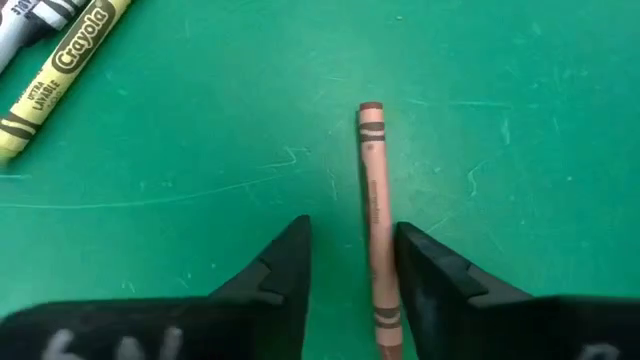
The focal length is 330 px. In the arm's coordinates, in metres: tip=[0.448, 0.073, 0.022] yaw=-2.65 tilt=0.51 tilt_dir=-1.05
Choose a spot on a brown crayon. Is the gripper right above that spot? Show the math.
Brown crayon: pixel (372, 171)
Spot straight below the gripper: (354, 236)
Offset right in the picture ≈ 0.006 m
Offset up in the picture ≈ 0.021 m
Picture right, in the arm's axes = (cos(yaw), sin(yaw)) = (cos(-2.65), sin(-2.65)) = (-0.882, -0.472)
Picture up, in the arm's axes = (-sin(yaw), cos(yaw)) = (0.472, -0.882)
Move = offset right · picture right + offset up · picture up = 0.006 · (-0.882, -0.472) + 0.021 · (0.472, -0.882) = (0.005, -0.021) m
New position = tip + move = (0.448, 0.073) + (0.005, -0.021) = (0.453, 0.052) m
Distance to move = √(0.005² + (-0.021)²) = 0.022 m
Lined up (within 0.02 m)? 0.022 ≥ 0.02, so no
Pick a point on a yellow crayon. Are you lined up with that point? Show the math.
Yellow crayon: pixel (65, 69)
Spot straight below the gripper: (354, 236)
Offset right in the picture ≈ -0.091 m
Offset up in the picture ≈ 0.052 m
Picture right, in the arm's axes = (cos(yaw), sin(yaw)) = (cos(-2.65), sin(-2.65)) = (-0.882, -0.472)
Picture up, in the arm's axes = (-sin(yaw), cos(yaw)) = (0.472, -0.882)
Move = offset right · picture right + offset up · picture up = -0.091 · (-0.882, -0.472) + 0.052 · (0.472, -0.882) = (0.105, -0.003) m
New position = tip + move = (0.448, 0.073) + (0.105, -0.003) = (0.553, 0.070) m
Distance to move = √(0.105² + (-0.003)²) = 0.105 m
Lined up (within 0.02 m)? 0.105 ≥ 0.02, so no
